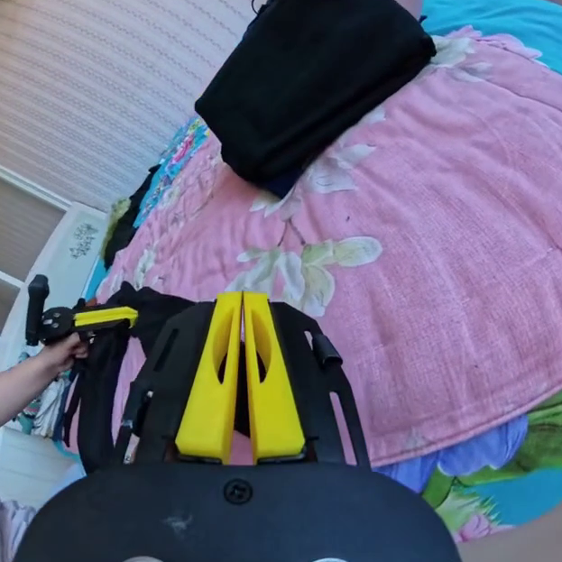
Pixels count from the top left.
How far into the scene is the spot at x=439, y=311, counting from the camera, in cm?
About 14.9 cm from the camera.
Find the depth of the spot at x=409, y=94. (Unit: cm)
The depth is 24.5 cm.
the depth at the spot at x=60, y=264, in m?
It's 1.572 m away.
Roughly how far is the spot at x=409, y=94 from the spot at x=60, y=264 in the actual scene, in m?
The distance is about 2.365 m.
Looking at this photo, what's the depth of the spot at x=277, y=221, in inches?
Around 12.7 in.
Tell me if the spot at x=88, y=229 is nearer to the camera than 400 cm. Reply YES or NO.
YES
